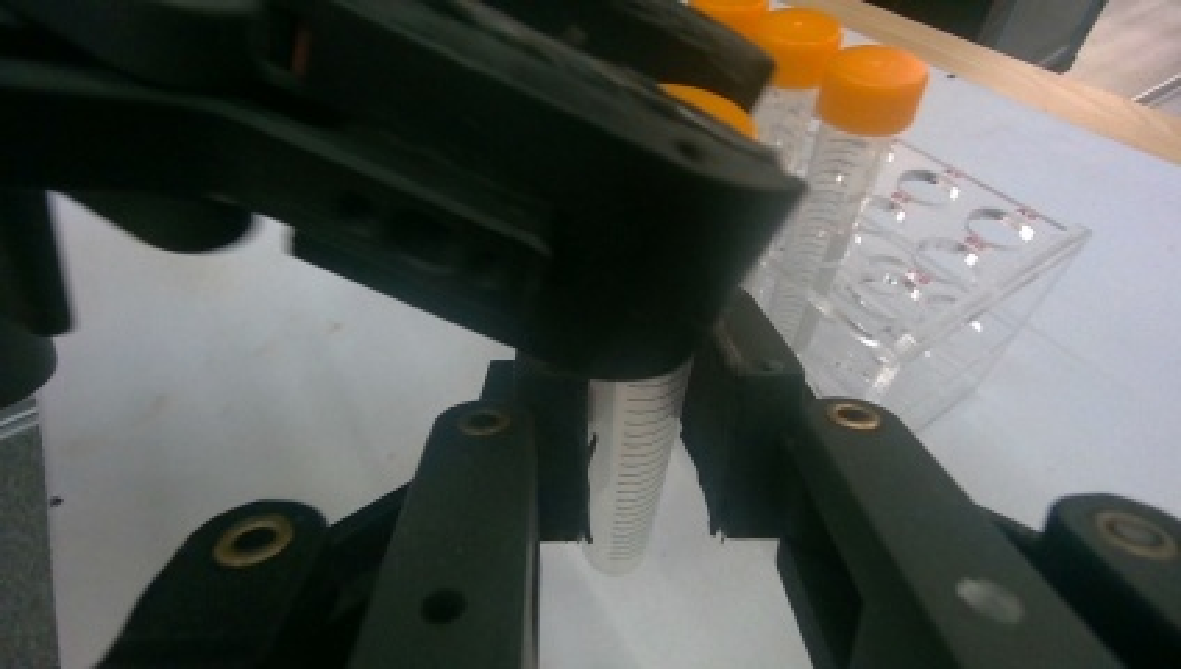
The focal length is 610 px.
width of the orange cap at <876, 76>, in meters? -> 0.020
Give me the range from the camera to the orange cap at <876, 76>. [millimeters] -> 125
